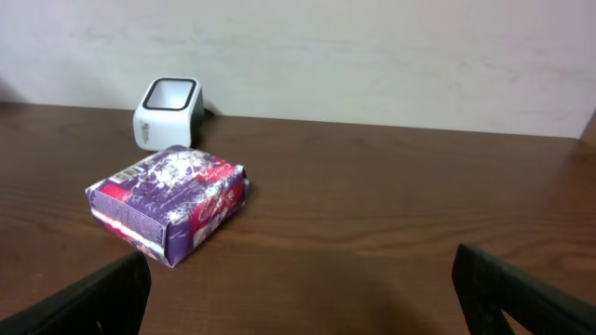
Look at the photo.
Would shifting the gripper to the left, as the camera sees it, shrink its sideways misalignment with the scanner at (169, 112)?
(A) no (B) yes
B
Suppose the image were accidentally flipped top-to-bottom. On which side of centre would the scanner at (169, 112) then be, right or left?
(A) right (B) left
B
